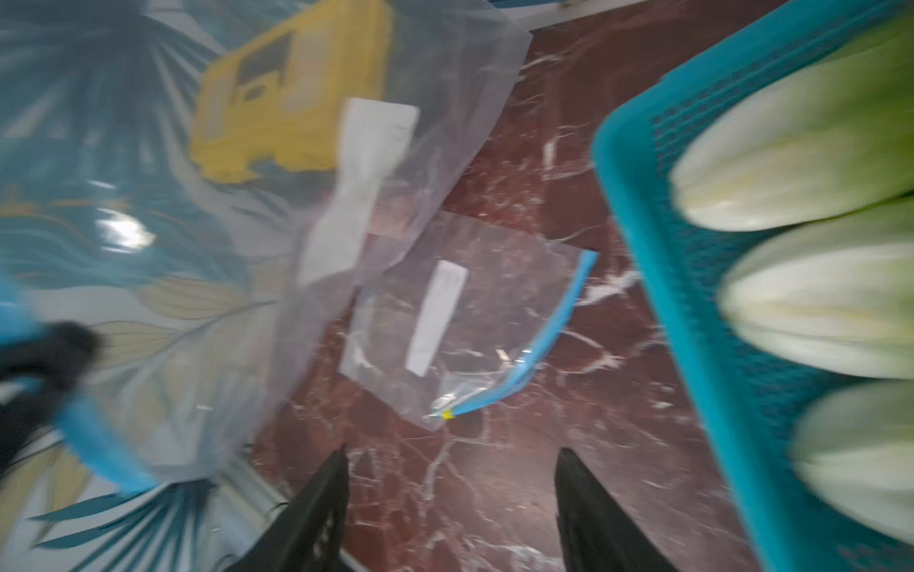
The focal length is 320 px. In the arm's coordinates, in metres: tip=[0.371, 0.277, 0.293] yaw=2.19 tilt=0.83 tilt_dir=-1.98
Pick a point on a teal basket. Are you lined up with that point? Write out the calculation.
Teal basket: at (750, 390)
Going straight down, the gripper lands at: (584, 391)
Error right in the image ≈ 0.131 m
Error up in the image ≈ 0.008 m
Image right, in the arm's axes = (cos(yaw), sin(yaw)) = (cos(2.19), sin(2.19)) = (-0.580, 0.814)
Image up, in the arm's axes = (-sin(yaw), cos(yaw)) = (-0.814, -0.580)
Move = error right × image right + error up × image up = 0.131 × (-0.580, 0.814) + 0.008 × (-0.814, -0.580) = (-0.082, 0.102) m
Target = tip + move = (0.371, 0.277) + (-0.082, 0.102) = (0.289, 0.379) m
Length of the move = √((-0.082)² + 0.102²) = 0.131 m
Lined up (within 0.02 m)? 0.131 ≥ 0.02, so no
